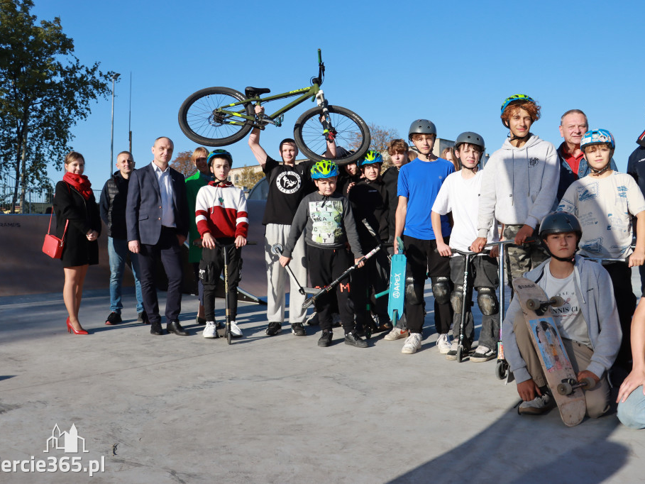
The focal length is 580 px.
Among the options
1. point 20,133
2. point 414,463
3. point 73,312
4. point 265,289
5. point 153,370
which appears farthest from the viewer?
point 20,133

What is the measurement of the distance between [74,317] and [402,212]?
11.8 ft

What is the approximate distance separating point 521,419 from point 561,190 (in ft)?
8.08

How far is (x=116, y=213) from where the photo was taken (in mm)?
7076

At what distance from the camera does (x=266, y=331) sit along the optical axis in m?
6.24

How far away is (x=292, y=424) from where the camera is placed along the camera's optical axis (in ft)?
10.8

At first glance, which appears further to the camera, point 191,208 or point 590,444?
point 191,208

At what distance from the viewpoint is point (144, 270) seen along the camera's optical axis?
620 centimetres

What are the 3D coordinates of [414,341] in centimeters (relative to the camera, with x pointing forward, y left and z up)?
(529, -84, -91)

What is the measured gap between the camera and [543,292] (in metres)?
3.52

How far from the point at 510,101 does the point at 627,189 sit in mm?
1060

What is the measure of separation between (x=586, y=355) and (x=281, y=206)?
3.51 m

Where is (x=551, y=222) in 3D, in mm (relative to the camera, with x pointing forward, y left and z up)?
(3573, -1403, 120)

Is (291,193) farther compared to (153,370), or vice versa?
(291,193)

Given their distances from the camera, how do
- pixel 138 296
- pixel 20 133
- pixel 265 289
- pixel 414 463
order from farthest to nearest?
pixel 20 133 → pixel 265 289 → pixel 138 296 → pixel 414 463

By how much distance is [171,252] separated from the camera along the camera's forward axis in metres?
6.24

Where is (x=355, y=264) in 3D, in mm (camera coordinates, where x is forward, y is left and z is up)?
(5592, -321, -215)

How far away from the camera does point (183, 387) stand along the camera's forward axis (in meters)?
4.05

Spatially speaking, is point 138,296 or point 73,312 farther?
point 138,296

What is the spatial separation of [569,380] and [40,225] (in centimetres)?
871

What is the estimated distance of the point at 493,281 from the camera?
4833mm

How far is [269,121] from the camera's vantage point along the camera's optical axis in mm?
6896

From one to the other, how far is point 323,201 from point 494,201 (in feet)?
5.78
